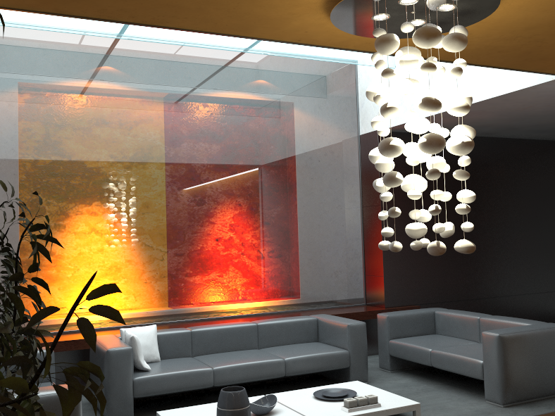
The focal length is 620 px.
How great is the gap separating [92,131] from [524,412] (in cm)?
543

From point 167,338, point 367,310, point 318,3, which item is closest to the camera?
point 318,3

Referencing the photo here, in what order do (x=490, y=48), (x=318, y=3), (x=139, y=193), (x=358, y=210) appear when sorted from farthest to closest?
(x=358, y=210), (x=139, y=193), (x=490, y=48), (x=318, y=3)

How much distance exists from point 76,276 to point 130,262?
63cm

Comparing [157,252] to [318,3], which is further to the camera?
[157,252]

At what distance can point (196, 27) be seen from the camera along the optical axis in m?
4.13

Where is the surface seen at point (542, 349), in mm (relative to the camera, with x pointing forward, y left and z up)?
(5799, -2480, -1324)

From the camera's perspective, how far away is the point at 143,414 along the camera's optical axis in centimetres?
584

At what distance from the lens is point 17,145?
6989 mm

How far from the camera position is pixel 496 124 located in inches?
323

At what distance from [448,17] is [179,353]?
4318 mm

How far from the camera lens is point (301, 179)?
8.47m

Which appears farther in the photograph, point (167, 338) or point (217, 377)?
point (167, 338)

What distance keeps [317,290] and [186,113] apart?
2.93 meters

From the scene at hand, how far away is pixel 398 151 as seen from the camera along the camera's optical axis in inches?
137

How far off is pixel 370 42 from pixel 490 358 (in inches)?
122

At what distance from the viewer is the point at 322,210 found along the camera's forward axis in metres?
8.58

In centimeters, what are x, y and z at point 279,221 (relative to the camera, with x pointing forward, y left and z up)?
(830, -3, -18)

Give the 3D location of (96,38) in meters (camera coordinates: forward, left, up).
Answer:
(7.42, 2.13, 2.01)

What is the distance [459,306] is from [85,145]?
18.1 ft

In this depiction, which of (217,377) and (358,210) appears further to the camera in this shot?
(358,210)

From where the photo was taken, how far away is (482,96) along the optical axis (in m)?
6.69

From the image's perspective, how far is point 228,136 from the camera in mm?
8049
